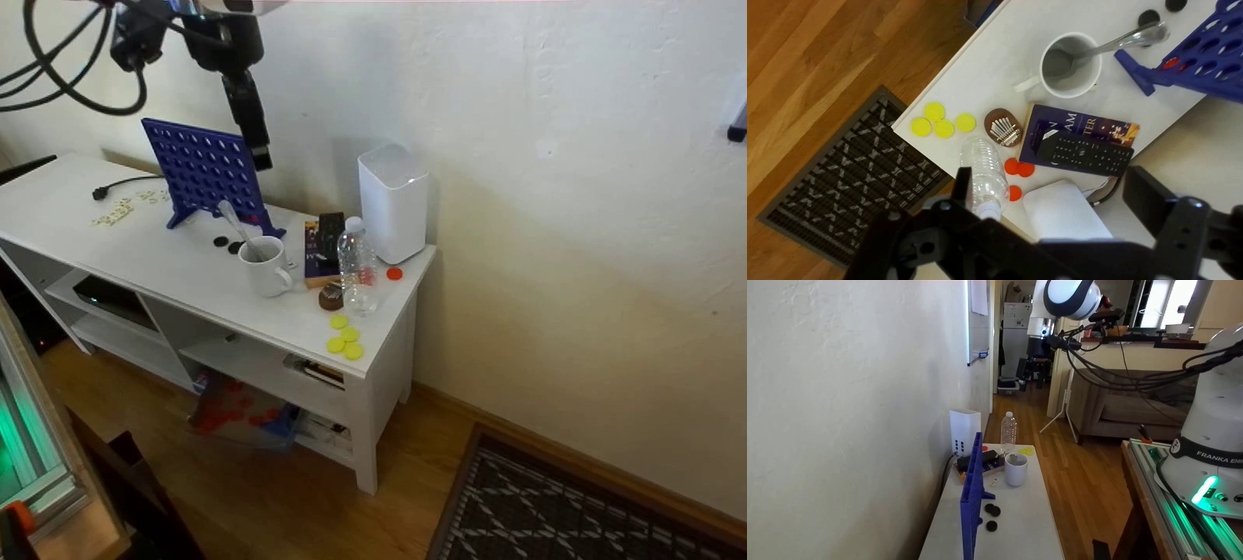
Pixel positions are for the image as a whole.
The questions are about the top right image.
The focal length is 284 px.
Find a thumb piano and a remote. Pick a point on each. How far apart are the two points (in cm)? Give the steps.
Thumb piano: pixel (1002, 127), depth ≈ 46.2 cm
Remote: pixel (1085, 154), depth ≈ 46.2 cm
Gap in the image plane ≈ 14.2 cm
Depth gap = 46.2 − 46.2 = 0.0 cm
Straight-line distance = √(gap in the image plane² + depth gap²) = √(14.2² + 0.0²) = 14.2 cm
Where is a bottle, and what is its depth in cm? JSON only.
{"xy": [983, 166], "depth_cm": 37.3}
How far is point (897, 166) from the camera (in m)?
1.236
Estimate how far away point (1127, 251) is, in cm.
9.1
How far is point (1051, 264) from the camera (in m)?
0.075
